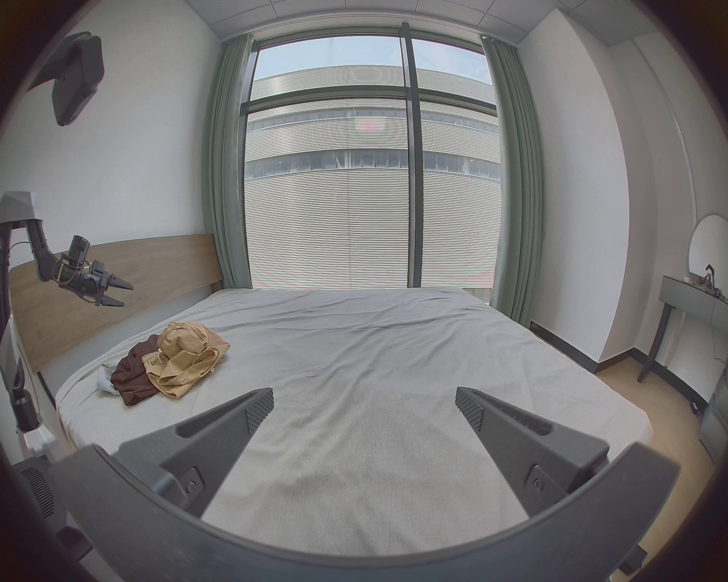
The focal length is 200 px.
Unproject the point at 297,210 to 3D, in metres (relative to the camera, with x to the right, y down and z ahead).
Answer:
(-0.525, -0.640, 1.458)

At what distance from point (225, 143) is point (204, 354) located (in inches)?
62.68

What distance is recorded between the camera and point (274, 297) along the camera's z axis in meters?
1.277

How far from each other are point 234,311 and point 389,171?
4.828 ft

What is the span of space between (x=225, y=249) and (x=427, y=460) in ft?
5.794

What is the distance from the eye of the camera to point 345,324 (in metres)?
0.867

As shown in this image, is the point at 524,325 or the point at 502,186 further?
the point at 524,325

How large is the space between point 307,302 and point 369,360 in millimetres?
674

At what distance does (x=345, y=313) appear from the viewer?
1002 millimetres

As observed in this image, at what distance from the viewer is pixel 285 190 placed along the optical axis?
141.6 cm

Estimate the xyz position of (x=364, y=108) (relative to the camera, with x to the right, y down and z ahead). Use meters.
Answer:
(0.012, -1.482, 1.251)

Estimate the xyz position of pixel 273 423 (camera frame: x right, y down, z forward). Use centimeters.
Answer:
(-20.4, 29.9, 37.0)

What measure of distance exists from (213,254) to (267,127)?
3.841 feet

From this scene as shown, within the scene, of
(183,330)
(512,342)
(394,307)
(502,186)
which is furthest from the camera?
(502,186)

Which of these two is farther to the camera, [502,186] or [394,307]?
[502,186]

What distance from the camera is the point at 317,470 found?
271 mm

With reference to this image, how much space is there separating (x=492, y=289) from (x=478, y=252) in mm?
325

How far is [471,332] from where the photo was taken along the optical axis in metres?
0.749

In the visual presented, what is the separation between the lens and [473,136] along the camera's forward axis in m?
1.201

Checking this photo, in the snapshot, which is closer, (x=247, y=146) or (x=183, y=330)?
(x=183, y=330)

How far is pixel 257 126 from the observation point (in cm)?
127.1

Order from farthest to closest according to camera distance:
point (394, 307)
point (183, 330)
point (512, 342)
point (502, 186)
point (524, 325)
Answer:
point (524, 325)
point (502, 186)
point (394, 307)
point (512, 342)
point (183, 330)

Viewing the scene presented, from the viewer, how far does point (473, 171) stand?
1.278 m
